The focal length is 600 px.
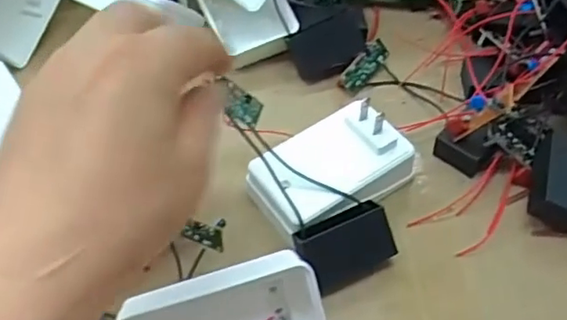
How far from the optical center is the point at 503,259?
0.32 m

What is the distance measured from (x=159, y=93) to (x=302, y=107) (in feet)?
0.72

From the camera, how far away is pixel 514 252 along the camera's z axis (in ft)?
1.05

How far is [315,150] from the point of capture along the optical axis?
13.33 inches

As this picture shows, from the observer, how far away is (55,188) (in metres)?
0.18

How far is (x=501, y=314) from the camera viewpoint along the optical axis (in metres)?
0.30

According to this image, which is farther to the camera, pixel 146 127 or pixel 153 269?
pixel 153 269

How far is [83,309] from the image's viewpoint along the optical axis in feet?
0.58

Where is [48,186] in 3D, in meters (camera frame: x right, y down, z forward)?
(-0.070, 0.008, 0.177)

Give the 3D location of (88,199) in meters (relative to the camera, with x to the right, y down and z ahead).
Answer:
(-0.057, 0.012, 0.174)

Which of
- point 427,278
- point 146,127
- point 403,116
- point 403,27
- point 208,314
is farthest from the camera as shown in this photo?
point 403,27

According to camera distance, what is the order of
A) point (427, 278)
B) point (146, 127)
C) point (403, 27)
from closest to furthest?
point (146, 127) < point (427, 278) < point (403, 27)

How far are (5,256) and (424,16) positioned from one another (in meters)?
0.36

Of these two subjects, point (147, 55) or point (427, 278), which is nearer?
point (147, 55)

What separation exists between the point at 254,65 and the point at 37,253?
275 millimetres

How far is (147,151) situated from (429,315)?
18.4 centimetres

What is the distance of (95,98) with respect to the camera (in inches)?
7.30

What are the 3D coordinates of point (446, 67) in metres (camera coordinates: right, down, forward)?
(0.108, -0.061, 0.398)

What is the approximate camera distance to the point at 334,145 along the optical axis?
33.9 centimetres

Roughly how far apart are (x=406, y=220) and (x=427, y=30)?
0.16 m

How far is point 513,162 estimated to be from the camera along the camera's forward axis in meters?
0.35

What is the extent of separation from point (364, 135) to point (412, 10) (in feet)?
0.52

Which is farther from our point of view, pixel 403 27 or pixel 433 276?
pixel 403 27
